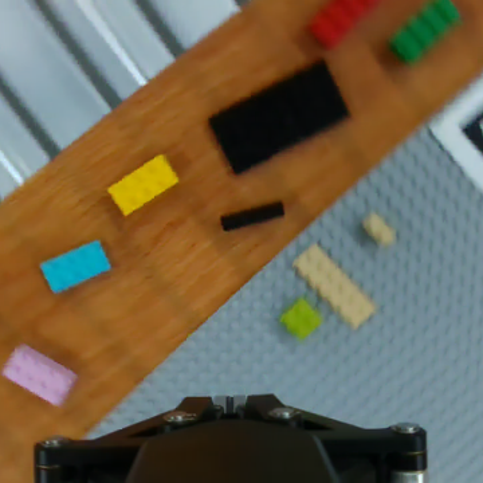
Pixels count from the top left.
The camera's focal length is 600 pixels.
Q1. Quick check: width of the black block @ 293,109 (cm)?
A1. 3.0

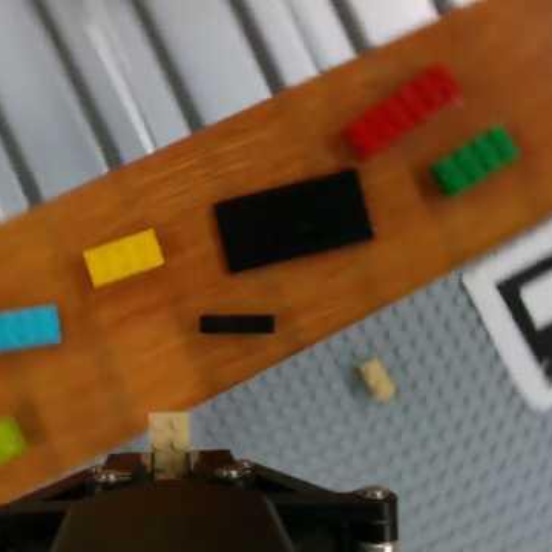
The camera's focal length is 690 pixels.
Q2. Quick check: width of the red block @ 402,112 (cm)?
A2. 1.6

